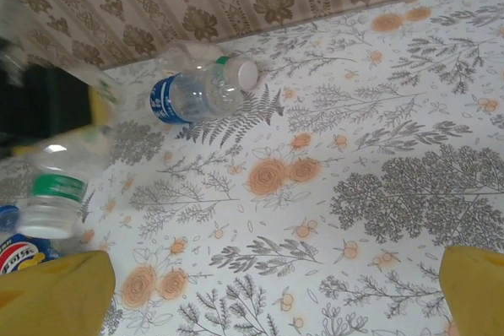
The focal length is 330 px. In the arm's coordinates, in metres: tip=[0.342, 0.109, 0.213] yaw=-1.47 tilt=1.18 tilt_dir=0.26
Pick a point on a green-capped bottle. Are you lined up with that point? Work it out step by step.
Green-capped bottle: pixel (51, 202)
Spot straight below the gripper: below the picture
Gap right in the picture ≈ -0.227 m
Gap up in the picture ≈ 0.108 m
Picture right, in the arm's axes = (cos(yaw), sin(yaw)) = (cos(-1.47), sin(-1.47)) = (0.101, -0.995)
Picture up, in the arm's axes = (-sin(yaw), cos(yaw)) = (0.995, 0.101)
Move = gap right × picture right + gap up × picture up = -0.227 × (0.101, -0.995) + 0.108 × (0.995, 0.101) = (0.085, 0.237) m
Goal = tip + move = (0.342, 0.109) + (0.085, 0.237) = (0.427, 0.346) m
Length of the move = √(0.085² + 0.237²) = 0.252 m
Lined up (within 0.02 m)? 0.252 ≥ 0.02, so no
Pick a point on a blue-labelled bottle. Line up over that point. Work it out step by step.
Blue-labelled bottle: pixel (190, 94)
Spot straight below the gripper: below the picture
Gap right in the picture ≈ -0.148 m
Gap up in the picture ≈ 0.261 m
Picture right, in the arm's axes = (cos(yaw), sin(yaw)) = (cos(-1.47), sin(-1.47)) = (0.101, -0.995)
Picture up, in the arm's axes = (-sin(yaw), cos(yaw)) = (0.995, 0.101)
Move = gap right × picture right + gap up × picture up = -0.148 × (0.101, -0.995) + 0.261 × (0.995, 0.101) = (0.245, 0.174) m
Goal = tip + move = (0.342, 0.109) + (0.245, 0.174) = (0.587, 0.283) m
Length of the move = √(0.245² + 0.174²) = 0.301 m
Lined up already (within 0.02 m)? 0.301 ≥ 0.02, so no
